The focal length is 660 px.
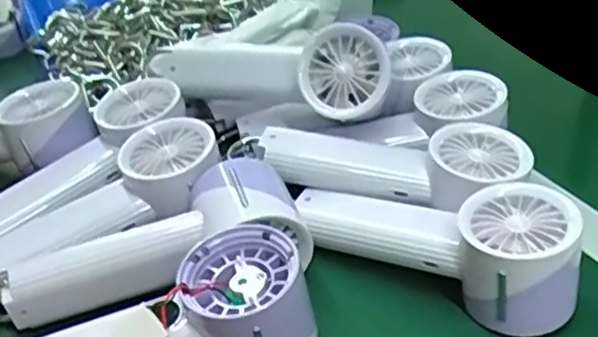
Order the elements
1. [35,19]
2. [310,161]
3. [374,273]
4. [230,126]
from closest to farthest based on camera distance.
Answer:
[374,273], [310,161], [230,126], [35,19]

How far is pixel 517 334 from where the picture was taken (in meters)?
0.363

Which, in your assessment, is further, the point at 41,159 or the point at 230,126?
the point at 230,126

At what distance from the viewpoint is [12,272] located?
0.370 m

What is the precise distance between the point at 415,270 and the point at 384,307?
2.9 centimetres

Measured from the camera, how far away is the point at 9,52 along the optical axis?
672 millimetres

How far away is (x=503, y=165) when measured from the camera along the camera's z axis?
1.322 feet

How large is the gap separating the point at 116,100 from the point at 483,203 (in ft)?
0.885

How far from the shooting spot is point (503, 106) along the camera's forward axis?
0.445 meters

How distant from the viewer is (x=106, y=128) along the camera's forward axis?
1.467 feet

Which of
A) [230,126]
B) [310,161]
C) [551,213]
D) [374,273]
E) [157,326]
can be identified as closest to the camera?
[157,326]

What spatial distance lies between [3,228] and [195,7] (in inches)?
10.27

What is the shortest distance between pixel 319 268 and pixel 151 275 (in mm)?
100

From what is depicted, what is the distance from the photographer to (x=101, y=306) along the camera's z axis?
38.5 centimetres

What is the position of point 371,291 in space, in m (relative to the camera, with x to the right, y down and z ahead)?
(0.043, 0.072, 0.387)

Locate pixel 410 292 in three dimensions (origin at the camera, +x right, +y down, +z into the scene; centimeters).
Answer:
(6.6, 7.3, 38.9)

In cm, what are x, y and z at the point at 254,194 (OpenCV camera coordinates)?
(-2.5, 1.5, 37.9)

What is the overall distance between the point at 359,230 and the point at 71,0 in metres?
0.526

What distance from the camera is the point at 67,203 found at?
16.78 inches

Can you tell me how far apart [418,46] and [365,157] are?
0.371ft

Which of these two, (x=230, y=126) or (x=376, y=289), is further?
(x=230, y=126)

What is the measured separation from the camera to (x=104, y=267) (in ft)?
1.226

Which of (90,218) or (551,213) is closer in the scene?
(551,213)
